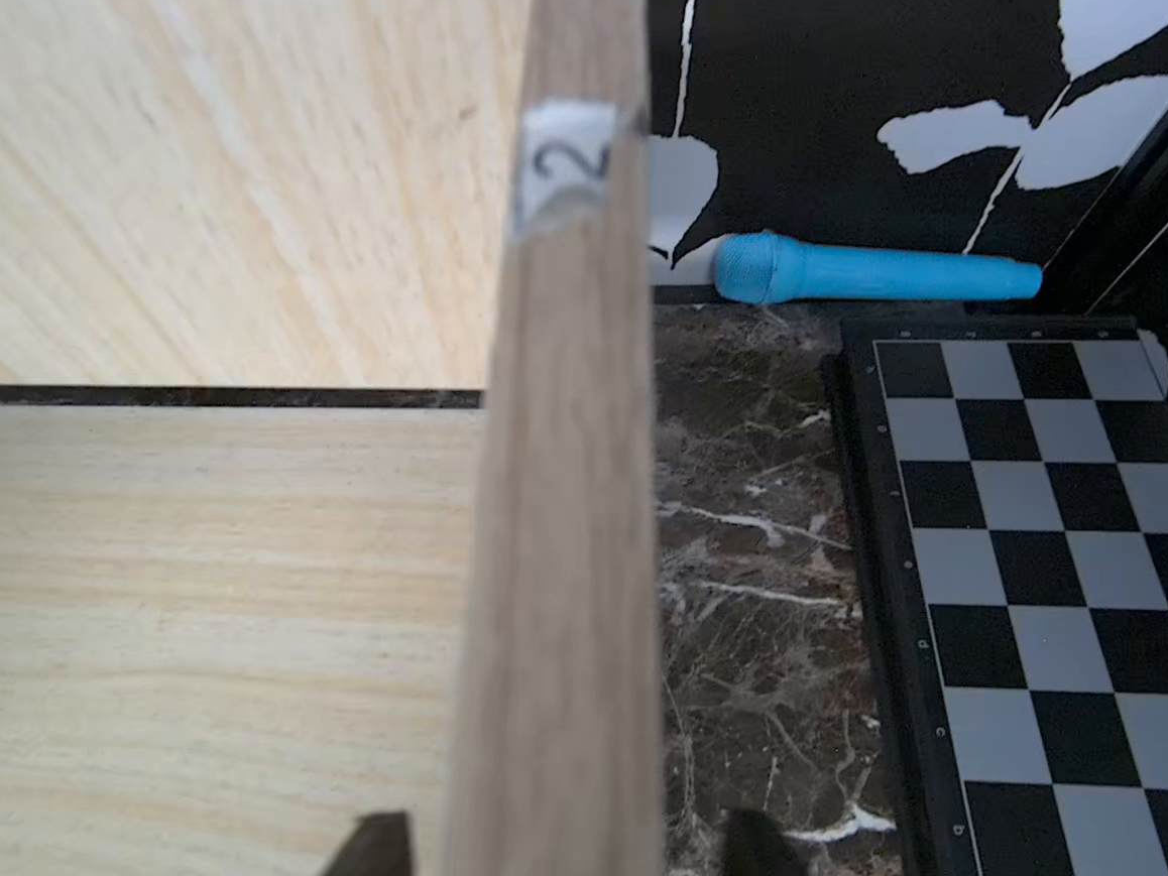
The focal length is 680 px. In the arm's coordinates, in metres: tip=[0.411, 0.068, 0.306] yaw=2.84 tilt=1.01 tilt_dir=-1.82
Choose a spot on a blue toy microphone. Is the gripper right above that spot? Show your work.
Blue toy microphone: at (770, 266)
Going straight down, the gripper lands at: (559, 835)
Gap right in the image ≈ 0.124 m
Gap up in the image ≈ 0.340 m
Image right, in the arm's axes = (cos(yaw), sin(yaw)) = (cos(2.84), sin(2.84)) = (-0.955, 0.297)
Image up, in the arm's axes = (-sin(yaw), cos(yaw)) = (-0.297, -0.955)
Move = gap right × image right + gap up × image up = 0.124 × (-0.955, 0.297) + 0.340 × (-0.297, -0.955) = (-0.219, -0.288) m
Target = tip + move = (0.411, 0.068) + (-0.219, -0.288) = (0.192, -0.220) m
Distance to move = √((-0.219)² + (-0.288)²) = 0.362 m
Lined up (within 0.02 m)? 0.362 ≥ 0.02, so no
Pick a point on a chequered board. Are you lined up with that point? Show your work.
Chequered board: at (1146, 863)
Going straight down, the gripper lands at: (559, 835)
Gap right in the image ≈ 0.240 m
Gap up in the image ≈ 0.007 m (as if seen from straight overhead; perspective puts the point's pixel below the landing spot)
Image right, in the arm's axes = (cos(yaw), sin(yaw)) = (cos(2.84), sin(2.84)) = (-0.955, 0.297)
Image up, in the arm's axes = (-sin(yaw), cos(yaw)) = (-0.297, -0.955)
Move = gap right × image right + gap up × image up = 0.240 × (-0.955, 0.297) + 0.007 × (-0.297, -0.955) = (-0.231, 0.065) m
Target = tip + move = (0.411, 0.068) + (-0.231, 0.065) = (0.180, 0.133) m
Distance to move = √((-0.231)² + 0.065²) = 0.240 m
Lined up (within 0.02 m)? 0.240 ≥ 0.02, so no
